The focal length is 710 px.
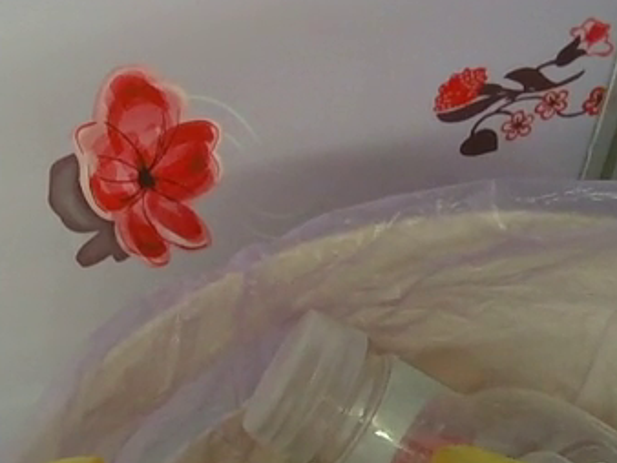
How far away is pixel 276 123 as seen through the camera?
356 millimetres

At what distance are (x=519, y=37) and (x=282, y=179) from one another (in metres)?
0.143

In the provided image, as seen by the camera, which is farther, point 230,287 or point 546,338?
point 546,338

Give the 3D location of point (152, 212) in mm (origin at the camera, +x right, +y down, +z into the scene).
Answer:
(-82, -10, 367)

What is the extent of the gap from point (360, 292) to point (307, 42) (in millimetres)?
159

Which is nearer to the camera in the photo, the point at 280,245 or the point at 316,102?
the point at 280,245

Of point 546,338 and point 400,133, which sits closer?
point 546,338

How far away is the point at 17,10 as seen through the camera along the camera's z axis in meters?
0.279

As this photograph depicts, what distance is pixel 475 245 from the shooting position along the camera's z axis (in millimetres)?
212

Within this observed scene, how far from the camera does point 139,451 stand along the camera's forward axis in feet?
0.622

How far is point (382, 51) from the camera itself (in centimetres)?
35.0

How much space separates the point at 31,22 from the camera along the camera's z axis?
28.4 cm

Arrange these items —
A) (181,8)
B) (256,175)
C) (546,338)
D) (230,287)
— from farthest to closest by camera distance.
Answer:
(256,175), (181,8), (546,338), (230,287)

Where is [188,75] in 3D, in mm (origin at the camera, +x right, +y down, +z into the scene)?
(-55, -72, 323)

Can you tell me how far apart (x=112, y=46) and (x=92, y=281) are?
0.460 feet

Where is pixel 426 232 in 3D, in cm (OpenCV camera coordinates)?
(3.4, 0.0, 21.0)

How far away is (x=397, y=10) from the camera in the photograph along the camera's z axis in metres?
0.337

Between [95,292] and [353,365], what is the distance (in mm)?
231

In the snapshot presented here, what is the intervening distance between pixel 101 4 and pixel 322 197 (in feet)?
0.537

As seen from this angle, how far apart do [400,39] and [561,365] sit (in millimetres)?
176

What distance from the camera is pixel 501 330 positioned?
0.239 metres

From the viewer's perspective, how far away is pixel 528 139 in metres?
0.423

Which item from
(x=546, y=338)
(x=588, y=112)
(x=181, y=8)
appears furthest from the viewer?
(x=588, y=112)
